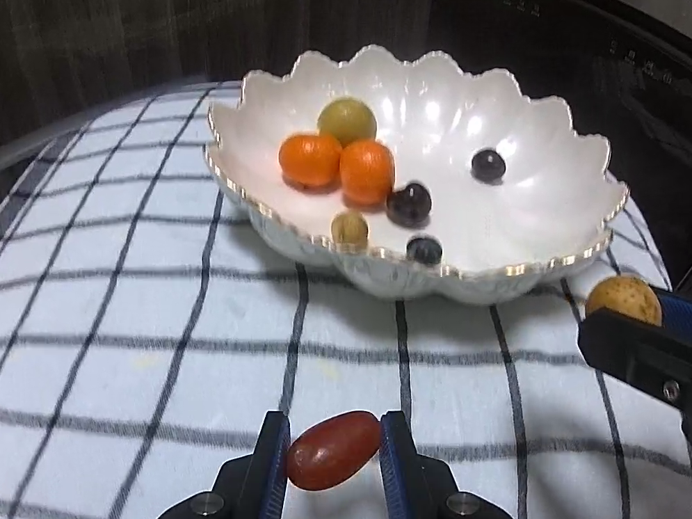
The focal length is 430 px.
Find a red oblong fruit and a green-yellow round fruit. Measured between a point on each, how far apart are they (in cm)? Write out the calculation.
Red oblong fruit: at (329, 453), depth: about 10.9 cm
Green-yellow round fruit: at (630, 296), depth: about 10.7 cm
Offset in the image plane: about 10.0 cm
Depth offset = 10.9 - 10.7 = 0.2 cm
Distance = sqrt(offset in the image plane^2 + depth offset^2) = sqrt(10.0^2 + 0.2^2) = 10.0 cm
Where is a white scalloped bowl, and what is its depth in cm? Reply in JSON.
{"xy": [533, 227], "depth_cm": 27.8}
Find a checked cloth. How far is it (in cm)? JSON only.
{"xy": [113, 346], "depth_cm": 22.2}
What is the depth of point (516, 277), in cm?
17.7
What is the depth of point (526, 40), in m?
0.49
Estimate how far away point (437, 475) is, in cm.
9.2
